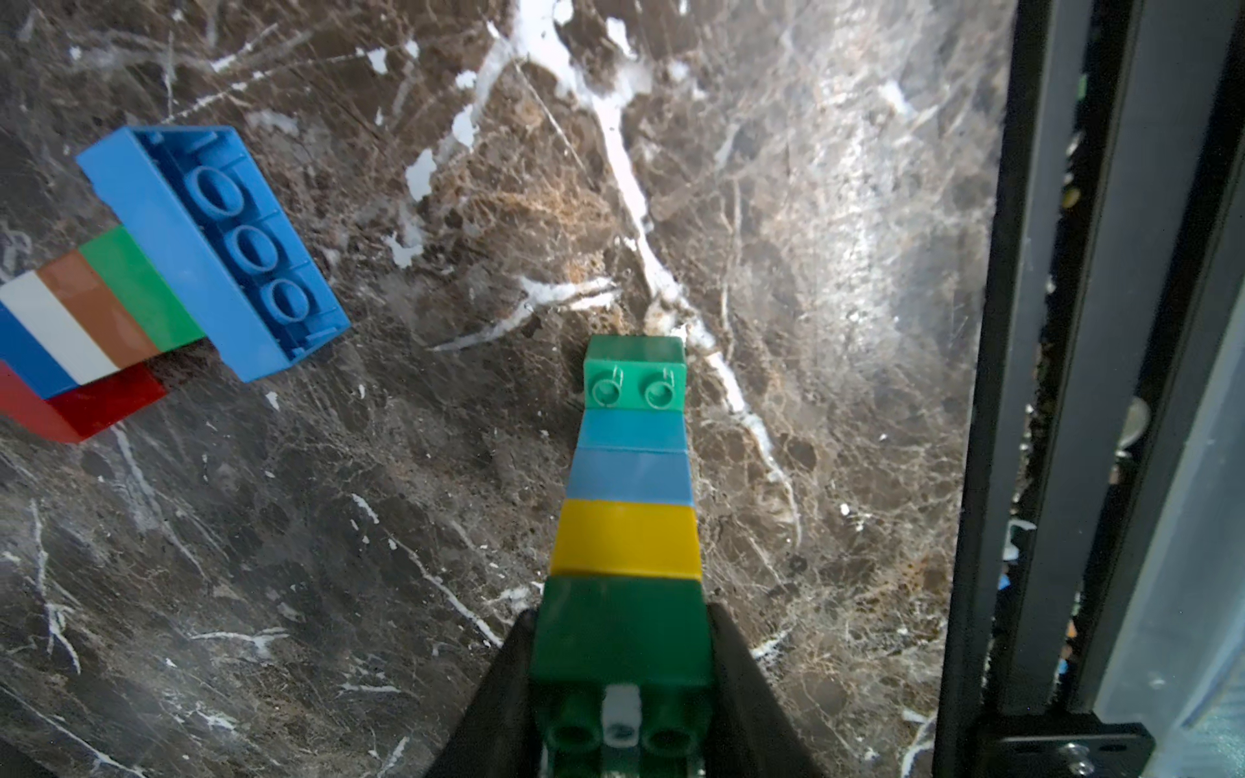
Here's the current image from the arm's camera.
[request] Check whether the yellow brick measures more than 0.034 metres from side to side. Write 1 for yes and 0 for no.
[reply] 0
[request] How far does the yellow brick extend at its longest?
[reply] 0.031 metres.
